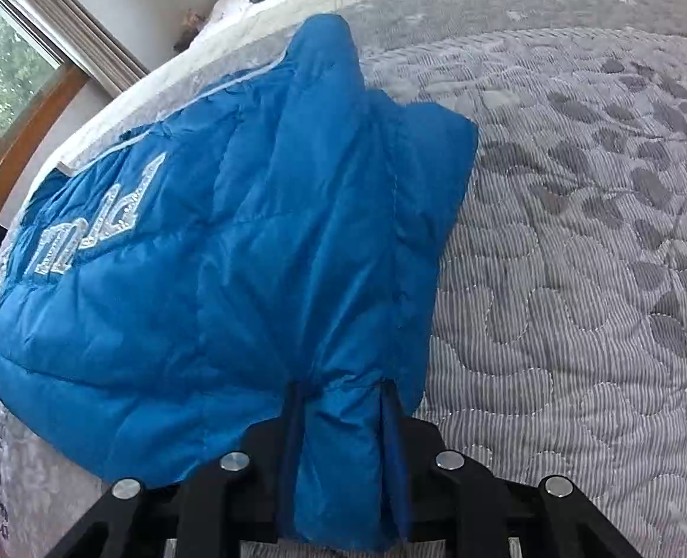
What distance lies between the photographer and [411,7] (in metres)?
0.266

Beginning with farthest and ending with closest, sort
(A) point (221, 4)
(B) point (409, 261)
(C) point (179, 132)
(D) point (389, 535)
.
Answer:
(A) point (221, 4) > (C) point (179, 132) > (B) point (409, 261) > (D) point (389, 535)

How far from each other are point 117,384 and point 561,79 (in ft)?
0.940

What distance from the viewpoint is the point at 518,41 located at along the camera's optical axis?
0.636 feet

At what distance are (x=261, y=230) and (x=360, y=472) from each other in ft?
0.281

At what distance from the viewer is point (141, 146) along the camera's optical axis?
0.685 feet

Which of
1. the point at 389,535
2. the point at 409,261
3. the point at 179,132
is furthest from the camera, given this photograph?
the point at 179,132

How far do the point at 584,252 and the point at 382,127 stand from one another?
0.097 metres

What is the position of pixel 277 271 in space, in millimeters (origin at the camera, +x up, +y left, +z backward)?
(3, 22, -118)

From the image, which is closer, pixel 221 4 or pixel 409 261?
pixel 409 261

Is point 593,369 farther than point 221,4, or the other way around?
point 221,4

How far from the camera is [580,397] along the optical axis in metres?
0.103

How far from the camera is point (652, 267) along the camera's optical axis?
109 mm

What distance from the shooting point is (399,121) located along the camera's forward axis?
0.470 feet

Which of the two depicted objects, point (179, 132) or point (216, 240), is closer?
point (216, 240)

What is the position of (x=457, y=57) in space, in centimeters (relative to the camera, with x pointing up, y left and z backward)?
(15.1, -7.7, -20.6)

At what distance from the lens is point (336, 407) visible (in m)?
0.103

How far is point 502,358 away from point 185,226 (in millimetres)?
135

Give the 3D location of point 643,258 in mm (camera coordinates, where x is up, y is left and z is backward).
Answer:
(10, -123, -112)

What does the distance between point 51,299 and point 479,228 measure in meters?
0.236

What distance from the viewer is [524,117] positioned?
0.538 ft

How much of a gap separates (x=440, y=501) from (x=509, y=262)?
0.331ft

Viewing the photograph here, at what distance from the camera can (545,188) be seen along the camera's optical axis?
14.3 cm
